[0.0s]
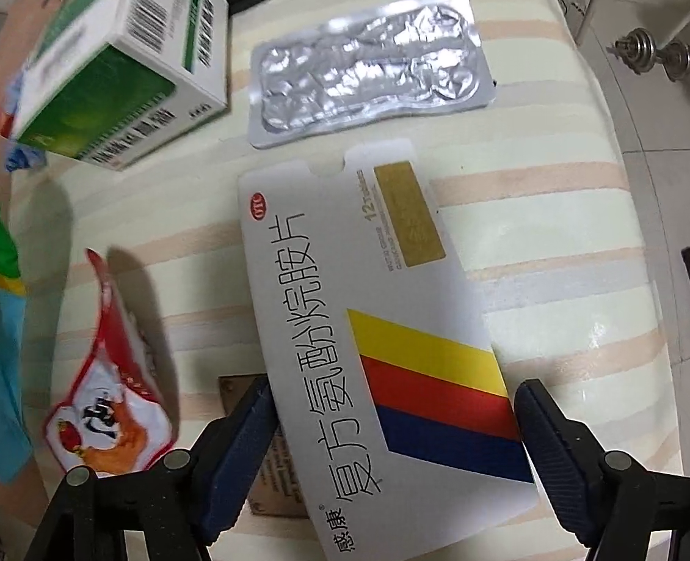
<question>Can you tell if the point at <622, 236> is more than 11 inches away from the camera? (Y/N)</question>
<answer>N.</answer>
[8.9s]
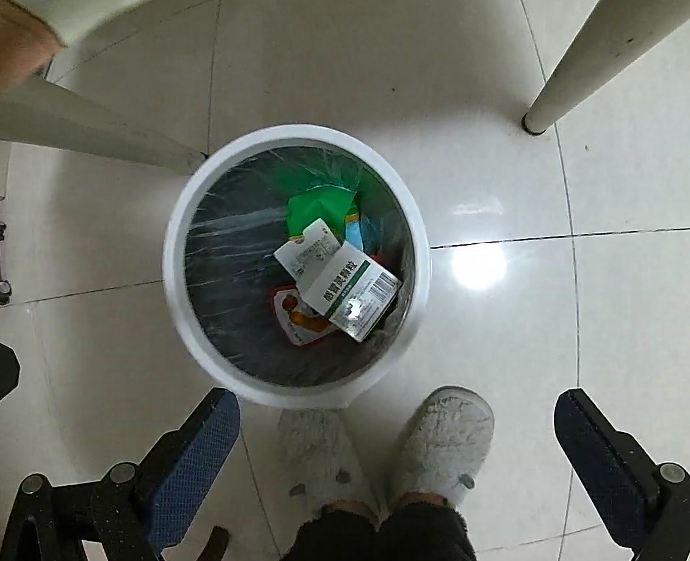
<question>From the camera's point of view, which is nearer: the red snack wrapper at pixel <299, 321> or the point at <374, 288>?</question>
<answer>The point at <374, 288>.</answer>
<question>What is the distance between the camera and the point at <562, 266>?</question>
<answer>19.1 inches.</answer>
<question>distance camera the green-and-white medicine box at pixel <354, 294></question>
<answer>13.6 inches.</answer>
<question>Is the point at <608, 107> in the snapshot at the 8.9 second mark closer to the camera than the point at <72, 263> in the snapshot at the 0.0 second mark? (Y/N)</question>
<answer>N.</answer>
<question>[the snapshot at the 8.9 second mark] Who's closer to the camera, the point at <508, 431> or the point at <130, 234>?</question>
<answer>The point at <508, 431>.</answer>
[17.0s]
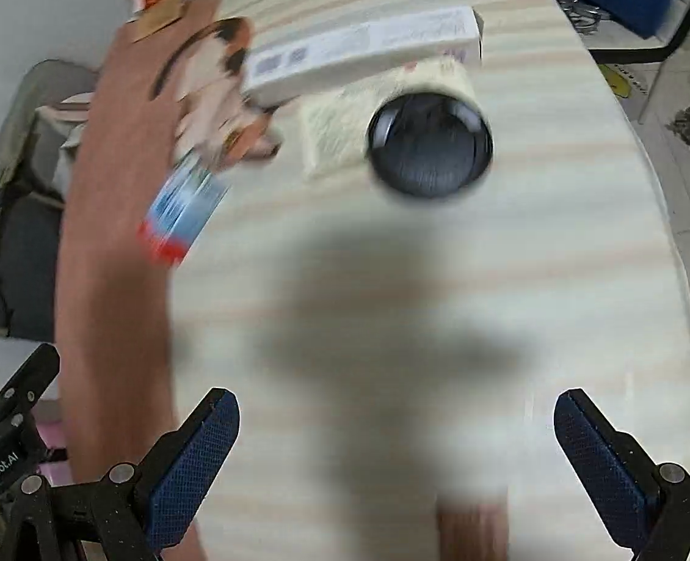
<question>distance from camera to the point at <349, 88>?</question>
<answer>11.8 inches.</answer>
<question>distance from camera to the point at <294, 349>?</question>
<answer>10.5 inches.</answer>
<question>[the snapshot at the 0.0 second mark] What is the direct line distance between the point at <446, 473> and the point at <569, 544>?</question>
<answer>3.5 inches.</answer>
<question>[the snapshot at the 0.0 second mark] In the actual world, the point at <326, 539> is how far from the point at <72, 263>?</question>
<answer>7.3 inches.</answer>
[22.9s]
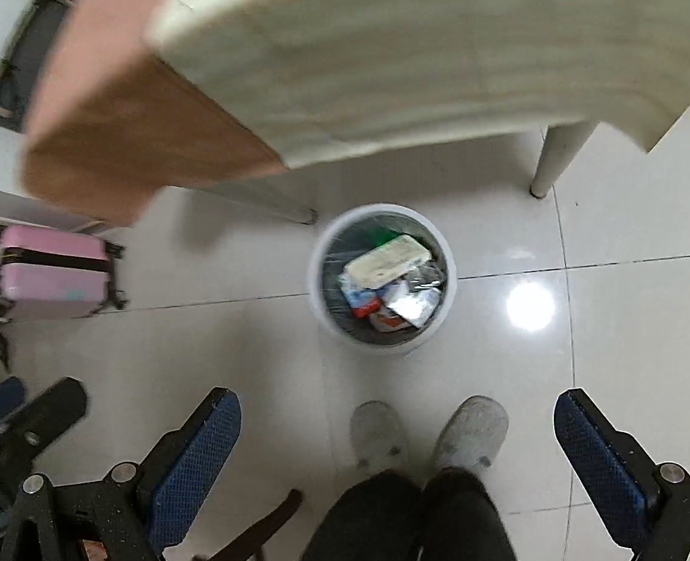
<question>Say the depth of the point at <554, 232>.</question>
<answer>28.8 inches.</answer>
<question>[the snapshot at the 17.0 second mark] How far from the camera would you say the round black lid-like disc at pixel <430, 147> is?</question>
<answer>9.8 inches.</answer>
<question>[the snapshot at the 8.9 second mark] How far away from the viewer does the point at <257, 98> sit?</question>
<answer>21.8 inches.</answer>
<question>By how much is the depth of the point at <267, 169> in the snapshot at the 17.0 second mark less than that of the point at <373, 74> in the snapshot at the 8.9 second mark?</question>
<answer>8.5 inches.</answer>
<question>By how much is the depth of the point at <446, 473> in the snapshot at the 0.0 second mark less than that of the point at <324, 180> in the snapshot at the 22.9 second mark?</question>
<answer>32.8 inches.</answer>
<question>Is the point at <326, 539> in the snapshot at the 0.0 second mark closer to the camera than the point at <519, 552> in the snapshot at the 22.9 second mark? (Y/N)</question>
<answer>Y.</answer>
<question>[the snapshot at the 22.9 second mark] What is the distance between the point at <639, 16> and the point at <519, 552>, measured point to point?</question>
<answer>41.6 inches.</answer>
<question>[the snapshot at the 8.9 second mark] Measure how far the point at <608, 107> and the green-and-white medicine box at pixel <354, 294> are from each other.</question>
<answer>20.3 inches.</answer>
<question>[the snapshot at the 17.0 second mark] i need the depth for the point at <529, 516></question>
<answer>7.5 inches.</answer>
